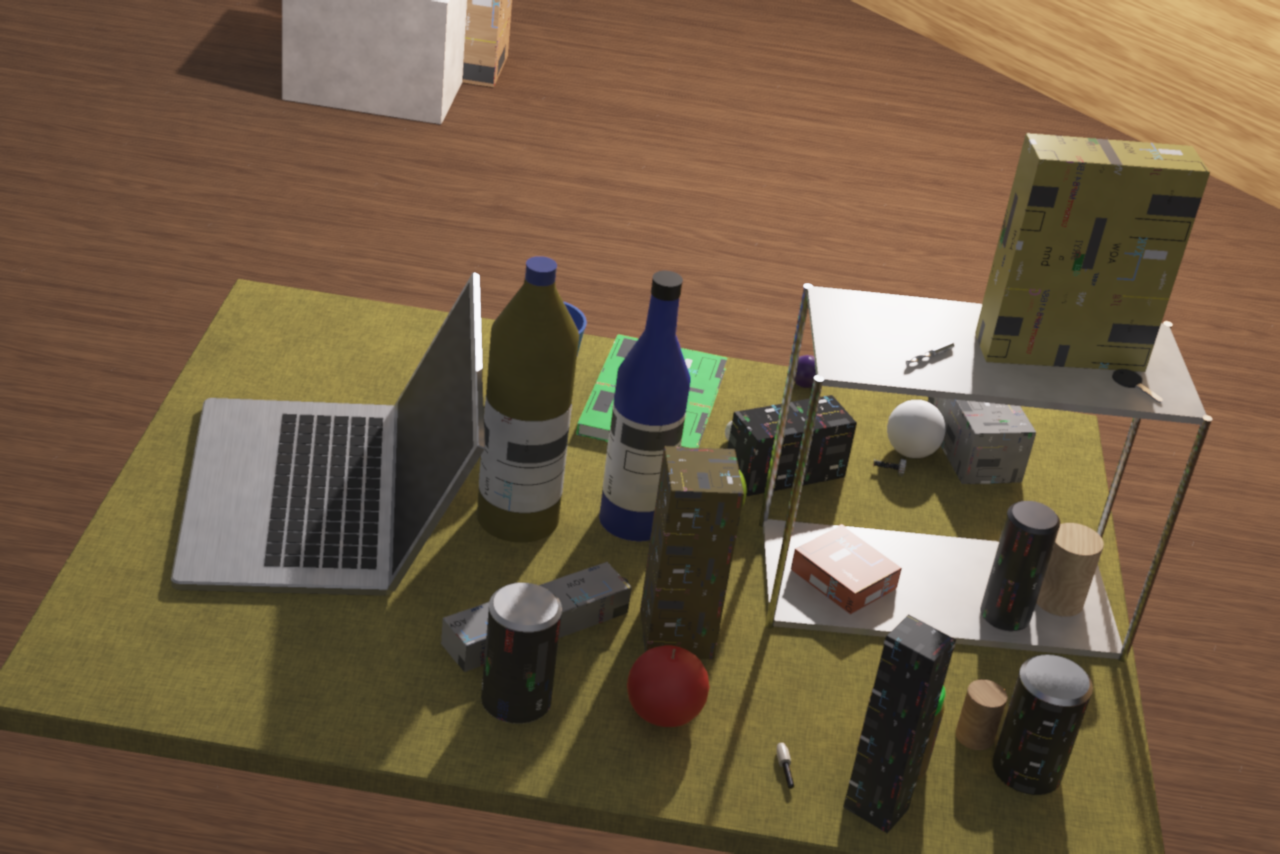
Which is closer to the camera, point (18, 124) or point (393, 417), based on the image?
point (393, 417)

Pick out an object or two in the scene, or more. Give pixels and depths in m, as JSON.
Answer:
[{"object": "plug", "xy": [785, 763], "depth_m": 1.680}, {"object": "bottle", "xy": [527, 410], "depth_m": 1.817}]

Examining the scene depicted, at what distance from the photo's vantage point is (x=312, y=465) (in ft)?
6.44

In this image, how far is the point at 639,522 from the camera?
6.307 ft

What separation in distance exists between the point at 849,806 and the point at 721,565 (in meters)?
0.25

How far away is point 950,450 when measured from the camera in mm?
2118

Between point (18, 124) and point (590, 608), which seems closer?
point (590, 608)

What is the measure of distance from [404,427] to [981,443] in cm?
64.4

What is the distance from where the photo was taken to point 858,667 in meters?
1.81

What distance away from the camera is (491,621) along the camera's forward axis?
5.384ft

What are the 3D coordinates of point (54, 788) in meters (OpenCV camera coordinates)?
(-0.781, 0.482, 2.439)

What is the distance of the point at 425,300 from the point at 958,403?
1.66 metres

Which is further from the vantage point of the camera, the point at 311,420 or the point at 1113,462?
the point at 1113,462

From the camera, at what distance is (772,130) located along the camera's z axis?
434.5 cm

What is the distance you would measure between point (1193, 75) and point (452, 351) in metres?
2.96

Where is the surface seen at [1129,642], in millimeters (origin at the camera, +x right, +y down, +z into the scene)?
(495, 218, 1849)

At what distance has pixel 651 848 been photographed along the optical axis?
247.0cm

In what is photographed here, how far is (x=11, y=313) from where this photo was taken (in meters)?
3.35
